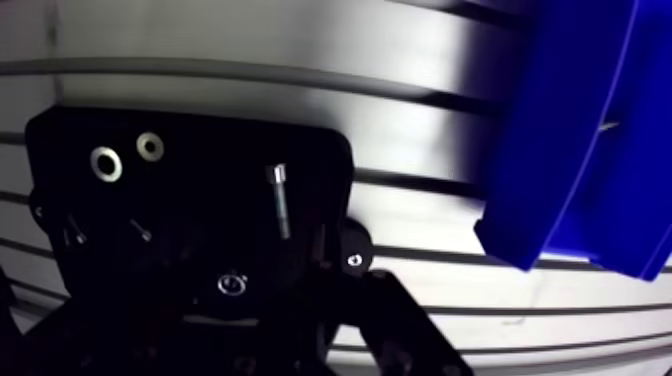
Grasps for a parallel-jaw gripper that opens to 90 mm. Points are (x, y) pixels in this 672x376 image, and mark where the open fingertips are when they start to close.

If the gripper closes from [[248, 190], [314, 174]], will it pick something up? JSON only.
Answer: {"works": true}

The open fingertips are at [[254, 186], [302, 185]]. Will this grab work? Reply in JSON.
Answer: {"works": true}

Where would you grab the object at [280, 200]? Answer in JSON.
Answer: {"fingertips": [[249, 186], [308, 190]]}

